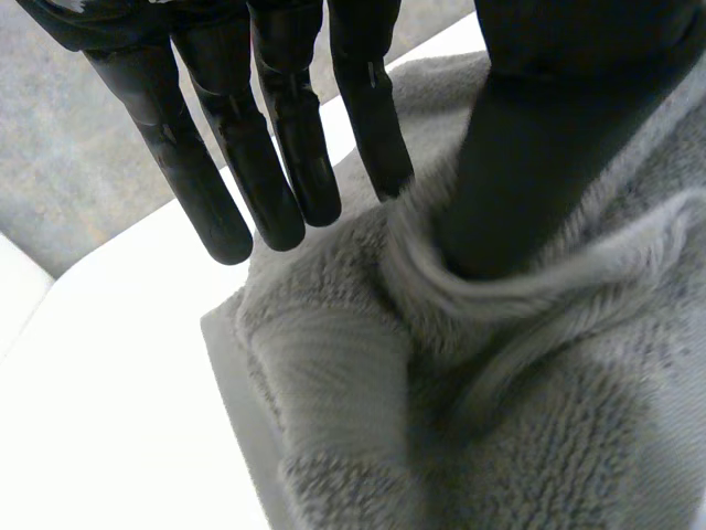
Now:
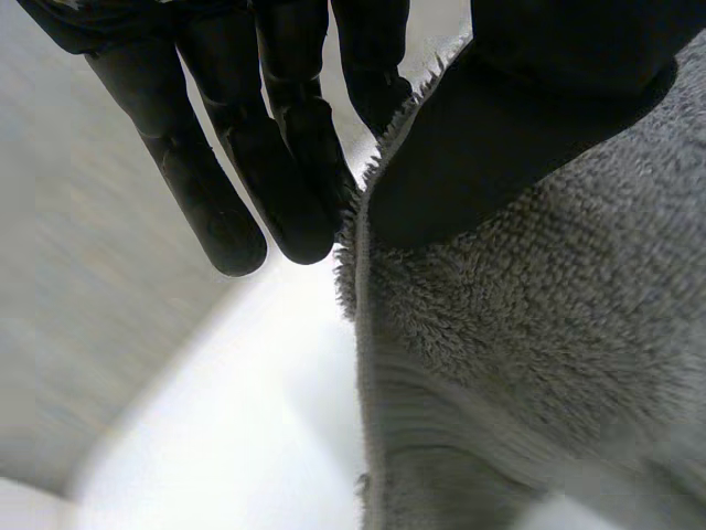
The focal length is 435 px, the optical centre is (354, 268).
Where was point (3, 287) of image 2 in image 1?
[40, 82]
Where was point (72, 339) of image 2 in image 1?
[88, 149]
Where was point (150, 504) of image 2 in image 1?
[96, 292]
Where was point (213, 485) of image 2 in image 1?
[138, 286]
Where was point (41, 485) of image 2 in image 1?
[40, 265]
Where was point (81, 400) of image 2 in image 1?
[85, 206]
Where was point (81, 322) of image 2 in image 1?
[98, 137]
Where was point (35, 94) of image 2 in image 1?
out of view
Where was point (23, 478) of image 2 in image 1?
[28, 253]
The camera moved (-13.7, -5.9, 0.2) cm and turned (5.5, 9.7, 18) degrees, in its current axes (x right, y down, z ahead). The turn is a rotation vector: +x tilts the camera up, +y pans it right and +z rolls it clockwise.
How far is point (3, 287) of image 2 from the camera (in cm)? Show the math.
Match in image 1: (40, 82)
Lens distortion: small
With the camera's turn undone = (40, 82) rotated by (-5.5, -9.7, -18) degrees = (-121, 234)
Disparity in x = -121 - 3 = -124 px
Pixels from centre = -121 - 354 = -475 px
Depth = (focal length * move right - pixels from centre * move ahead) / disparity = (435 * (-13.7) - (-475) * 0.2) / (-124) = (-5959.5 - (-95)) / (-124) = -5864.5 / (-124) = 47.3 cm
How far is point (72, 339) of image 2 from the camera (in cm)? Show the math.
Match in image 1: (88, 149)
Lens distortion: small
With the camera's turn undone = (88, 149) rotated by (-5.5, -9.7, -18) degrees = (-42, 290)
Disparity in x = -42 - 72 = -114 px
Pixels from centre = -42 - 354 = -396 px
Depth = (focal length * move right - pixels from centre * move ahead) / disparity = (435 * (-13.7) - (-396) * 0.2) / (-114) = (-5959.5 - (-79.2)) / (-114) = -5880.3 / (-114) = 51.6 cm
